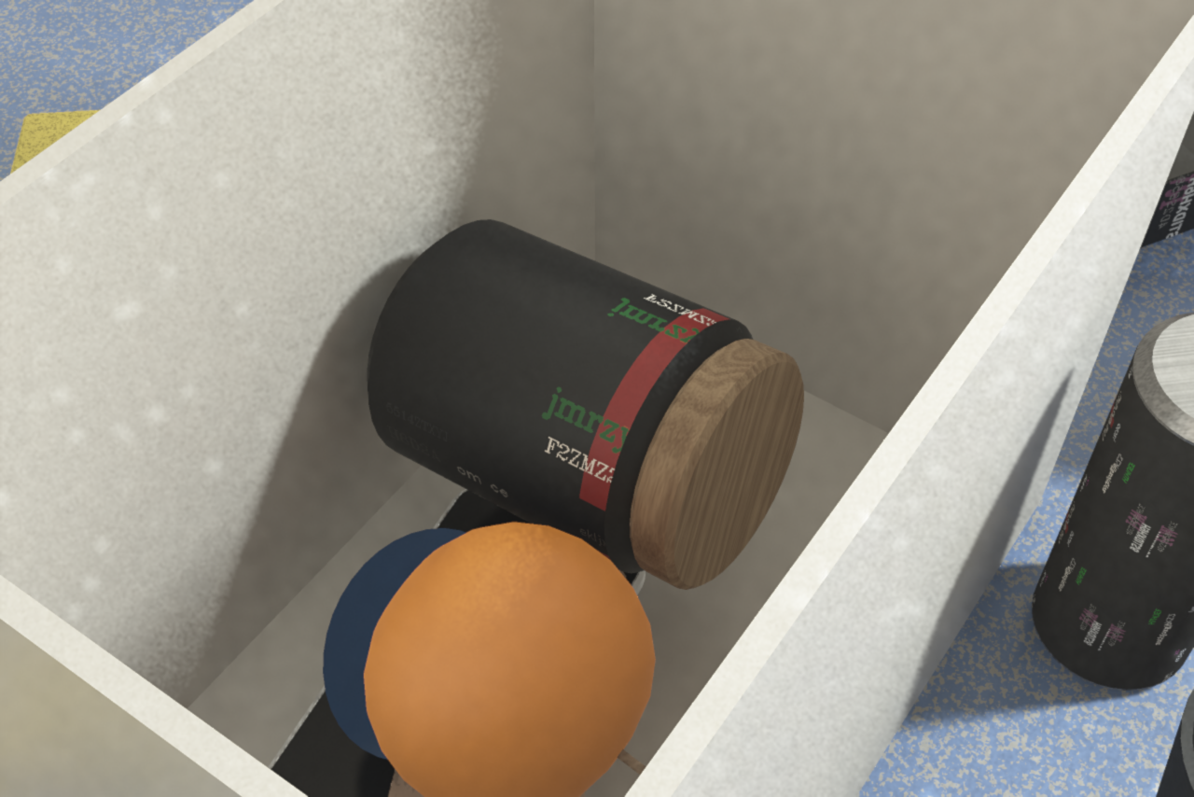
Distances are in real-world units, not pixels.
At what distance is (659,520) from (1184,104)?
0.17m

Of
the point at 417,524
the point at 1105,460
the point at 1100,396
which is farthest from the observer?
the point at 1100,396

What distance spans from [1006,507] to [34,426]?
0.28 meters

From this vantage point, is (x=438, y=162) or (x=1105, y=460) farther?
(x=438, y=162)

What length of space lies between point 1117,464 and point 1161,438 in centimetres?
2.4

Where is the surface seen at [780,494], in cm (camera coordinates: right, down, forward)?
(6.7, 3.5, 53.9)

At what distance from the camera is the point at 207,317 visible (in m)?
0.40

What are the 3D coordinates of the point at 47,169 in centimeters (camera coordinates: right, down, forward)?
(-12.2, -5.1, 32.9)

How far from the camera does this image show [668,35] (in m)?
0.49

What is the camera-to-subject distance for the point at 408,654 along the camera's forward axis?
1.135 ft

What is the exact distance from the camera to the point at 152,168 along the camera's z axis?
1.170ft

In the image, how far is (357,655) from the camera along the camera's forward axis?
43.7 centimetres

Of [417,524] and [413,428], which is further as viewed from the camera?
[417,524]

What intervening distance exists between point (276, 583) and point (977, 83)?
27.5 centimetres

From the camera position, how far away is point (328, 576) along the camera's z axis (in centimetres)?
51.7

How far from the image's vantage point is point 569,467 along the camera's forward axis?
0.41 m

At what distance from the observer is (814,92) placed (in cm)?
46.8
